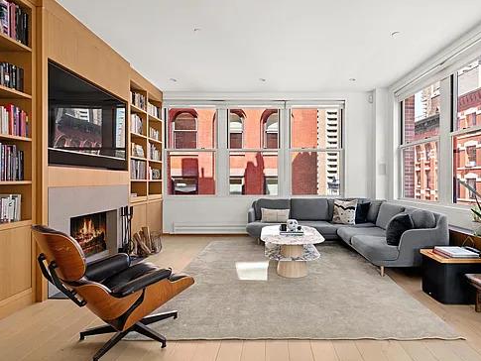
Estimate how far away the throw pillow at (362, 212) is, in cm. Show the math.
Opposite edges: (363, 201), (361, 223)
Physical span ~ 39.6 cm
Apparent span = sqrt((363 - 361)**2 + (223 - 201)**2) = 22 px
Focal length ~ 380 px
Distance from the camera = focal length * physical span / apparent span = 380 * 39.6 / 22 = 684.0 cm
